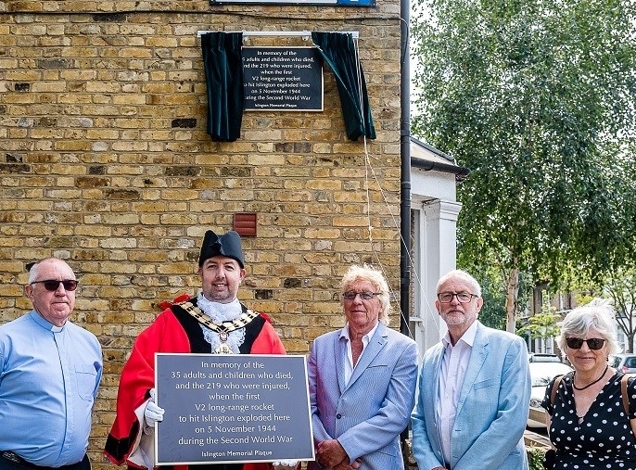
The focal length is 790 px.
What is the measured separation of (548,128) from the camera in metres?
16.3

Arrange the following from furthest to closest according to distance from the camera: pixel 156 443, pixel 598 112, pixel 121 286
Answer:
pixel 598 112
pixel 121 286
pixel 156 443

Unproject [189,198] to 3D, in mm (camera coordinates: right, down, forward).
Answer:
(-933, -261, 5799)

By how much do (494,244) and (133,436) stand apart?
14.8 meters

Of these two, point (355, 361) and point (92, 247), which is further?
point (92, 247)

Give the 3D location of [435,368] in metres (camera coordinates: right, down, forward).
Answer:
(0.60, 0.69, 4.04)

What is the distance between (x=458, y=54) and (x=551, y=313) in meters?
31.3

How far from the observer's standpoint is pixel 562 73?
16.2 meters

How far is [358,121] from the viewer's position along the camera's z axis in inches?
225

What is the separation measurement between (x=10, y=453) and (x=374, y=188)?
9.92ft

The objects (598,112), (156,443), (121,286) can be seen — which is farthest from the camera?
(598,112)

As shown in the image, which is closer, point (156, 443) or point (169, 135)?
point (156, 443)

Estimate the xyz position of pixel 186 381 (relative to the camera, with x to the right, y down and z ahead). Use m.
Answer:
(-0.64, 0.72, 3.89)

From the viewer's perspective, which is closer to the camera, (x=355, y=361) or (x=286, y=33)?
(x=355, y=361)

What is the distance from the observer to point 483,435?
377cm

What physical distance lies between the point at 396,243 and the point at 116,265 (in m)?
2.03

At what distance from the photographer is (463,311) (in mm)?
3950

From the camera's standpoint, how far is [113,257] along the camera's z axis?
5.77m

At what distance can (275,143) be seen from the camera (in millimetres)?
5832

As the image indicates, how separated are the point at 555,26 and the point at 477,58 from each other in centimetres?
172

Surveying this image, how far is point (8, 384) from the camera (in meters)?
3.99

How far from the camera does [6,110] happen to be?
5924 mm

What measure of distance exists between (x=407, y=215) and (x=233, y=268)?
2.13 meters
